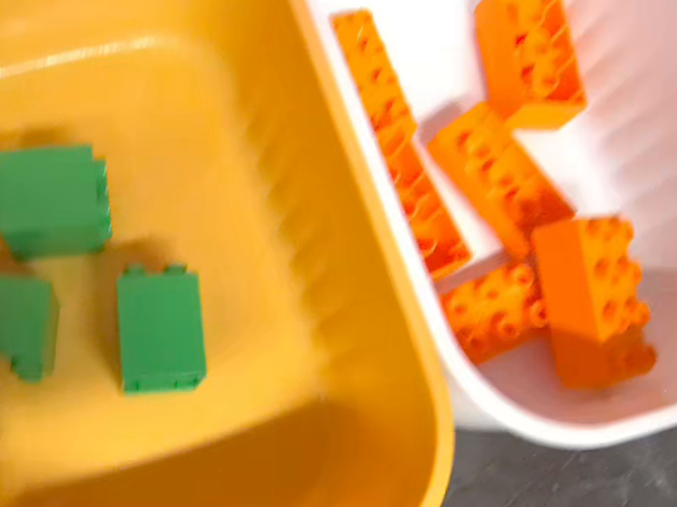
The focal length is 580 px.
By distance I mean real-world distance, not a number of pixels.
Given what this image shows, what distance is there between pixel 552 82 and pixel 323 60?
0.439 feet

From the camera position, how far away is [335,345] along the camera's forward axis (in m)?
0.248

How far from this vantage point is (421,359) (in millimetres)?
203

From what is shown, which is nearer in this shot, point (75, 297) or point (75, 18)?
point (75, 297)

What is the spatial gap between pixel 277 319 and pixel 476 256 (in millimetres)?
98

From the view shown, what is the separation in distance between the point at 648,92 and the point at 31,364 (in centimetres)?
28.9

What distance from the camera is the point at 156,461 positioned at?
8.59 inches

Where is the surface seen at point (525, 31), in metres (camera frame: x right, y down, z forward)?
(0.078, -0.094, 0.328)

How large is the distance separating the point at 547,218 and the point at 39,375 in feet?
0.761

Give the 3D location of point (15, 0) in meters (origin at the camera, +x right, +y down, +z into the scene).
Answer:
(-0.133, -0.100, 0.229)

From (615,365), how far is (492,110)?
11.8 centimetres

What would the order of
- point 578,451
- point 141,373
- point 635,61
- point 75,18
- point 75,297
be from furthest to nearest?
point 635,61
point 578,451
point 75,18
point 75,297
point 141,373

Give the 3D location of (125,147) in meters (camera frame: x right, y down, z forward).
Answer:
(-0.097, -0.046, 0.259)

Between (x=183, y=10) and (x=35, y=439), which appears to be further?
(x=183, y=10)

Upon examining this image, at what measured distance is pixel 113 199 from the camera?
24.9 cm

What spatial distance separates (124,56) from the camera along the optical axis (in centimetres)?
27.1

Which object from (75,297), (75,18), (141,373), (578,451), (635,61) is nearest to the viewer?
(141,373)

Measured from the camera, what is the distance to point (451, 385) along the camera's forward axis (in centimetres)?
21.1

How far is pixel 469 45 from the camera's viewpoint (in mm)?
340

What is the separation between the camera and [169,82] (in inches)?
10.88

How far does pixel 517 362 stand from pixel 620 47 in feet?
0.468

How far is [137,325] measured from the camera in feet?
0.666

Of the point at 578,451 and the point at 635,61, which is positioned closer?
the point at 578,451
